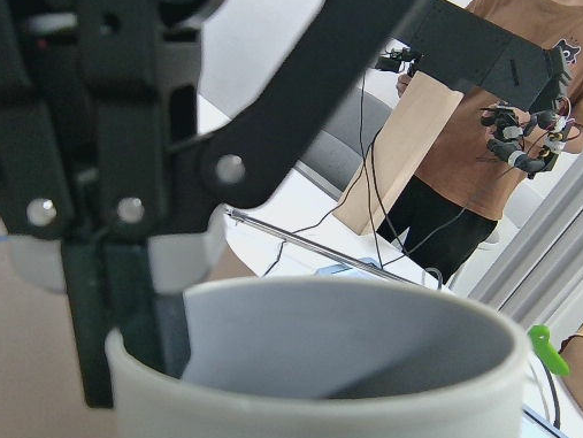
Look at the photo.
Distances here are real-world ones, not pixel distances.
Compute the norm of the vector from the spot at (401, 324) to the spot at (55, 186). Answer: roughly 9.7 centimetres
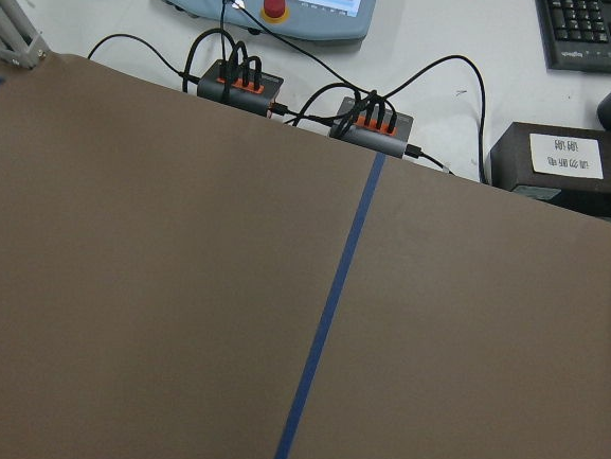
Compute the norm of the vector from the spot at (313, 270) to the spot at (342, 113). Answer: roughly 23.8 centimetres
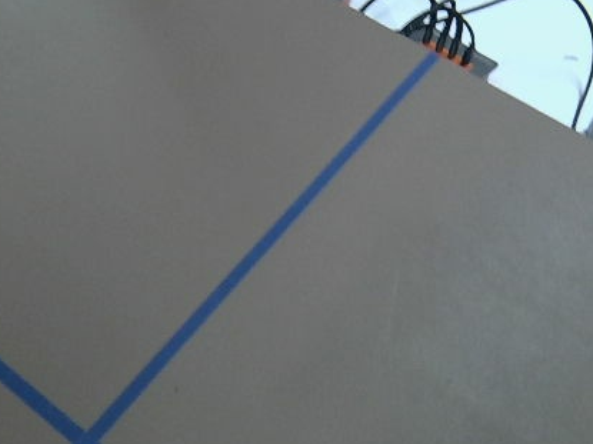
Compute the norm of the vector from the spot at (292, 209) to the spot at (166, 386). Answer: roughly 15.2 centimetres
